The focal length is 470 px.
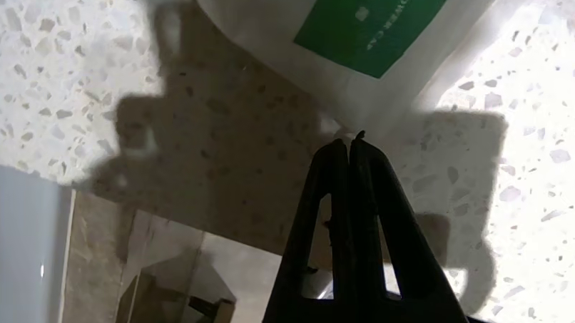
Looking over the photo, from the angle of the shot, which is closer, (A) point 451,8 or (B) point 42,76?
(A) point 451,8

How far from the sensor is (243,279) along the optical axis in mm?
1282

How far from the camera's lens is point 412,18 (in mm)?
101

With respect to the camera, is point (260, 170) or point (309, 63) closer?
point (309, 63)

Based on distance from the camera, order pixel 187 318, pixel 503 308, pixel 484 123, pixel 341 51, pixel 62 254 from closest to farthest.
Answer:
pixel 341 51
pixel 484 123
pixel 503 308
pixel 62 254
pixel 187 318

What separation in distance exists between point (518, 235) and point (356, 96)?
0.250 ft

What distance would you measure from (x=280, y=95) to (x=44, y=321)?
51.6cm

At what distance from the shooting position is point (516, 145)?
0.434 ft

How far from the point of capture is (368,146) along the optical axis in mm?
125

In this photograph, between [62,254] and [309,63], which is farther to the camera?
[62,254]

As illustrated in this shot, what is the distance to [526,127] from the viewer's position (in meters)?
0.130

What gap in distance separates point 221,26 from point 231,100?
0.036 metres

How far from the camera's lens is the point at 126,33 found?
0.440 feet

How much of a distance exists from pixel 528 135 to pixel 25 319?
558 millimetres

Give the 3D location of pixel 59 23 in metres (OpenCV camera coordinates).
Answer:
(-0.064, -0.039, 0.135)

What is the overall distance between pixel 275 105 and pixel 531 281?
0.104 meters

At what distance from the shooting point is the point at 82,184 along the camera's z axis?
0.514ft

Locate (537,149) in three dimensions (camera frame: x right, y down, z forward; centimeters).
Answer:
(7.3, -0.4, 13.2)

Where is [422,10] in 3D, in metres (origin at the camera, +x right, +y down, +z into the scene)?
(0.030, -0.033, 0.101)

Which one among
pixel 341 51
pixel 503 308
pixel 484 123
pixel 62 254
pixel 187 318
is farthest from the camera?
pixel 187 318

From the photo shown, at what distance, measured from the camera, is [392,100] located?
4.66 inches

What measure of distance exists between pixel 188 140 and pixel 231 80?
2.4cm

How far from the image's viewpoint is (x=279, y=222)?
0.500 ft
